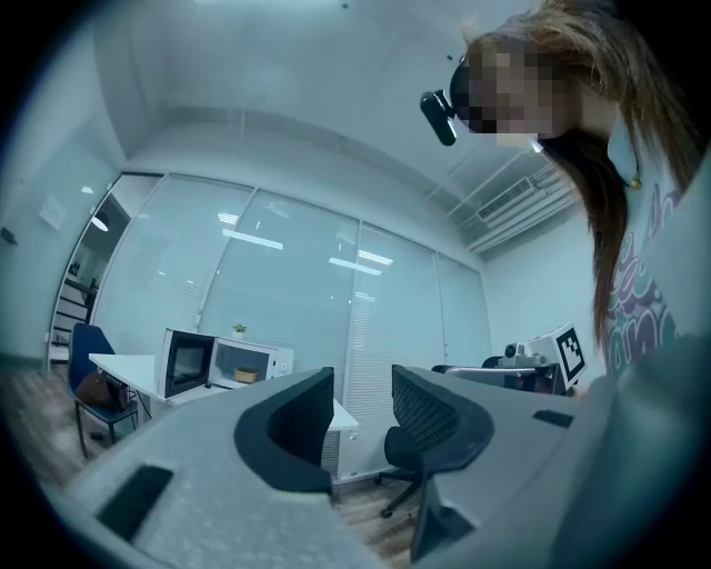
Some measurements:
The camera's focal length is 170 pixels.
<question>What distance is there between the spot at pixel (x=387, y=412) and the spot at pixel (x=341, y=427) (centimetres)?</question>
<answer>86.0 centimetres</answer>
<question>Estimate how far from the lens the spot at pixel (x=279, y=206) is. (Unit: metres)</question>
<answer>1.361 metres</answer>
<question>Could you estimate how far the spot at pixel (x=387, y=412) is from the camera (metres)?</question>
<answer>1.155 metres</answer>
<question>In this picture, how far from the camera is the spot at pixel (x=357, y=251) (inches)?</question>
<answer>60.6 inches</answer>
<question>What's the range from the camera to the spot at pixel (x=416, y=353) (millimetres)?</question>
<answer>1448 millimetres</answer>
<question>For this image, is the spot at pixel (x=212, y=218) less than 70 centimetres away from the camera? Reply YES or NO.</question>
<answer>NO</answer>
